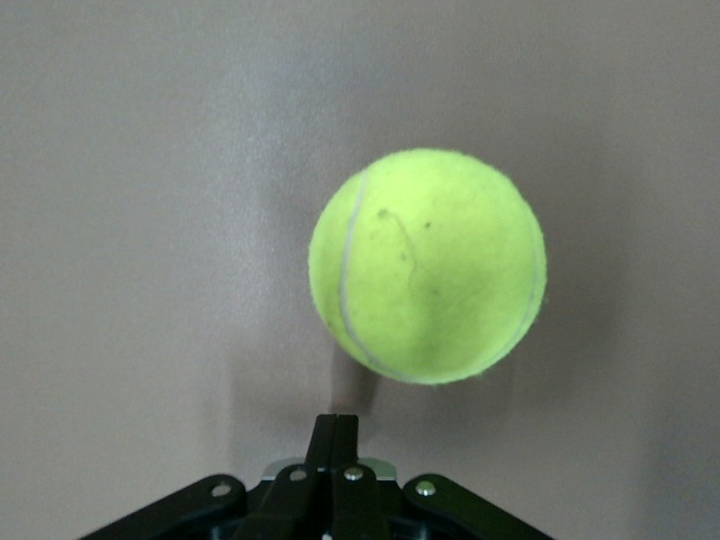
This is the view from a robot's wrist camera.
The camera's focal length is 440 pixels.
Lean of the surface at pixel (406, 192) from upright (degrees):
66
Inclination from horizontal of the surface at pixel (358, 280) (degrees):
9
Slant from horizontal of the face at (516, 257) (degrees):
25
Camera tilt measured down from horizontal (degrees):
83
